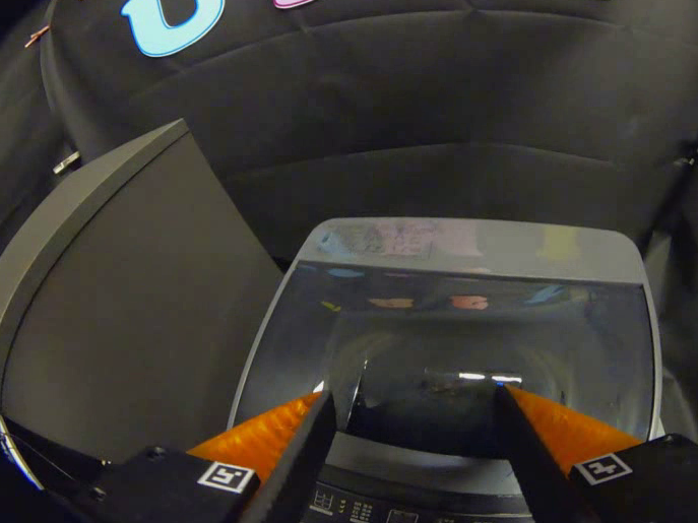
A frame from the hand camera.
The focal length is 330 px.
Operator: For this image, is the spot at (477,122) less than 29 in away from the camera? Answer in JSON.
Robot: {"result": true}
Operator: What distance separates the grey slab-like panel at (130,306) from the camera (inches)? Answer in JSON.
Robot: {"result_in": 9.1}
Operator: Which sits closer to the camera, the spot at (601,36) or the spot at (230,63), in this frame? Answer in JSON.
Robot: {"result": "spot at (601,36)"}
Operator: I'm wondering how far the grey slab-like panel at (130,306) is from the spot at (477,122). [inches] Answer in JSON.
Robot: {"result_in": 26.1}
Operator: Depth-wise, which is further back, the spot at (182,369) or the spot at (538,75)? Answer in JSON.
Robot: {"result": "spot at (538,75)"}
